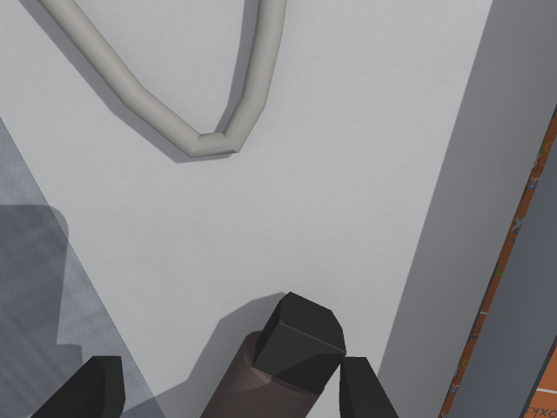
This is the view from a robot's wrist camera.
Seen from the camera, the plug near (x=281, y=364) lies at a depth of 0.08m.
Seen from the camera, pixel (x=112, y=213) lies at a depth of 0.09m.
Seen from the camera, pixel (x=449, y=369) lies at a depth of 0.10m.
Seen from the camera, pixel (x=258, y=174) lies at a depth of 0.08m.
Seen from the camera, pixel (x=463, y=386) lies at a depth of 0.10m.
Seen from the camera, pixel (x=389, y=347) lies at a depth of 0.10m.
